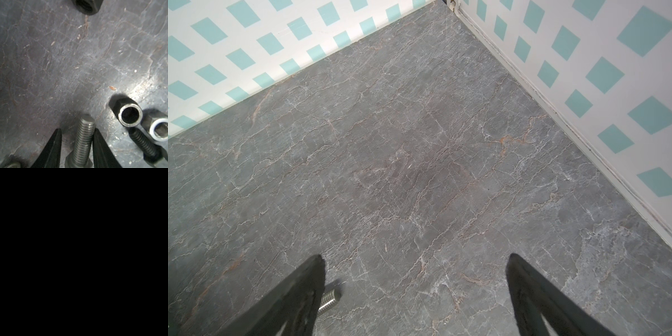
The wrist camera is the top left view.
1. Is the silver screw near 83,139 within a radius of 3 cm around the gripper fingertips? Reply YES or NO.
YES
